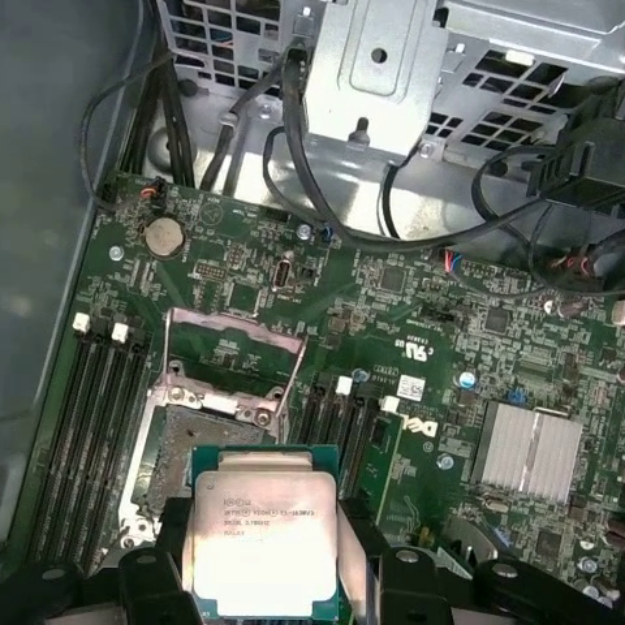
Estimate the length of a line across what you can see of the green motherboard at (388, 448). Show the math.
Physical span ≈ 30.2 cm
Endpoints: (54, 365), (618, 506)
Apparent span = √((618 − 54)² + (506 − 365)²) = 581 px
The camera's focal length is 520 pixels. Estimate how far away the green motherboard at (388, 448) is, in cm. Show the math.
Distance from the camera = focal length × physical span ÷ apparent span = 520 × 30.2 ÷ 581 = 27.0 cm
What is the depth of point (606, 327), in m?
0.269
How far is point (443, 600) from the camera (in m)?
0.092
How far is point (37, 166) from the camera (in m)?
0.204
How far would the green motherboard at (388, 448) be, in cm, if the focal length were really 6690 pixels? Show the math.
Distance from the camera = focal length × physical span ÷ apparent span = 6690 × 30.2 ÷ 581 = 347.7 cm
